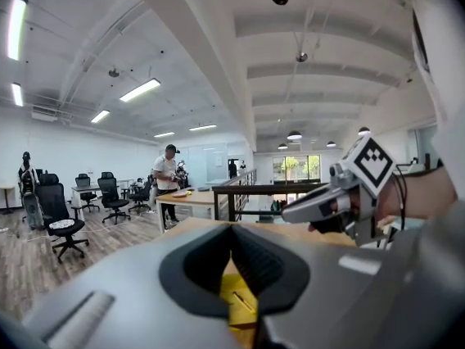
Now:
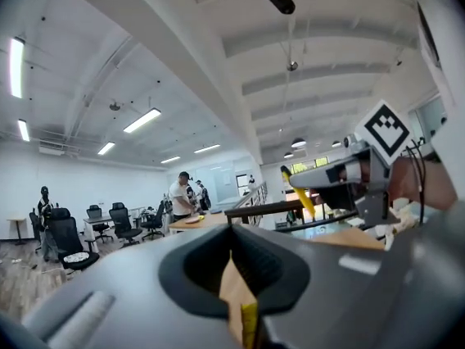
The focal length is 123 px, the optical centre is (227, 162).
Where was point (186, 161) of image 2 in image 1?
[180, 138]
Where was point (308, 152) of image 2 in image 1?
[302, 147]
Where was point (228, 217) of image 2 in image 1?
[215, 193]
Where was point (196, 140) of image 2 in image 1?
[192, 117]
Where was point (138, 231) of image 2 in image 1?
[125, 202]
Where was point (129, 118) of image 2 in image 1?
[127, 86]
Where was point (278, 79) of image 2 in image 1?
[286, 68]
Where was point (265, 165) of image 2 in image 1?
[258, 153]
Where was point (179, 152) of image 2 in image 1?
[174, 128]
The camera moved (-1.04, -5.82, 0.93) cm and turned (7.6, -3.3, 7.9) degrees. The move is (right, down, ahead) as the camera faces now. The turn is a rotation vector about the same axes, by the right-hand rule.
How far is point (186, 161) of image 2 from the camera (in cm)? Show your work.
Same point in image 1: (180, 138)
Lens distortion: small
With the camera's turn undone = (180, 138) rotated by (-7.6, 3.3, -7.9) degrees = (187, 161)
Parallax in x = 187 - 186 = 1 px, too small to triangulate
Depth: about 612.4 cm
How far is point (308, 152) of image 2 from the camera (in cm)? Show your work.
Same point in image 1: (302, 147)
Lens distortion: too large to triangulate
Depth: about 570.1 cm
